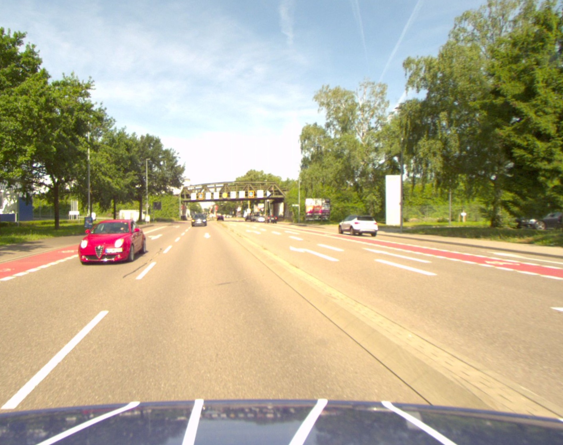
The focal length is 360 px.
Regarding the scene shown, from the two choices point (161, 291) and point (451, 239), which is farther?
point (451, 239)

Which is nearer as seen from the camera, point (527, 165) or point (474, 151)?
point (527, 165)

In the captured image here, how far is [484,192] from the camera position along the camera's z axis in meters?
28.9

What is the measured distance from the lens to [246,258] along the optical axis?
13.1 meters

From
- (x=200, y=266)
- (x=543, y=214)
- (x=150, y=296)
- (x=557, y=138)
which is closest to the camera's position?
(x=150, y=296)

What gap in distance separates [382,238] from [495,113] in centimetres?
947

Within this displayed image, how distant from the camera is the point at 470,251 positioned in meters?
19.3

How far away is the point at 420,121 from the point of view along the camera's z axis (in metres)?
30.2

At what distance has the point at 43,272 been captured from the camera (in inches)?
389

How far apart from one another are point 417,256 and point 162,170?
179ft

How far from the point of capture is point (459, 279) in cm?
1044

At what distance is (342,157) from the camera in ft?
164

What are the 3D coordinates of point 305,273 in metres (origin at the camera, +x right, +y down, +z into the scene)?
(0.48, 1.37, 10.20)

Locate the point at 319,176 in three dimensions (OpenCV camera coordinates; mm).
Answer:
(3898, -5583, 46034)

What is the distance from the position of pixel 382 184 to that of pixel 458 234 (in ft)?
74.6

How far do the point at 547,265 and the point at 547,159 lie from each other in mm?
8062

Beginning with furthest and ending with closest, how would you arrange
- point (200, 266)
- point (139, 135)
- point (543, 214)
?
point (139, 135)
point (543, 214)
point (200, 266)

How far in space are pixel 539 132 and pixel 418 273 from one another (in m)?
15.2

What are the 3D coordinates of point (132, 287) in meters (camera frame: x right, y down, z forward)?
(-3.51, 1.52, 7.97)

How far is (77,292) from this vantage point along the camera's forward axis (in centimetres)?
731

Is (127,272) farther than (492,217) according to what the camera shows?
No

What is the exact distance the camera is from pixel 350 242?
71.1ft

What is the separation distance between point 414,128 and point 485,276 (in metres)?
20.9
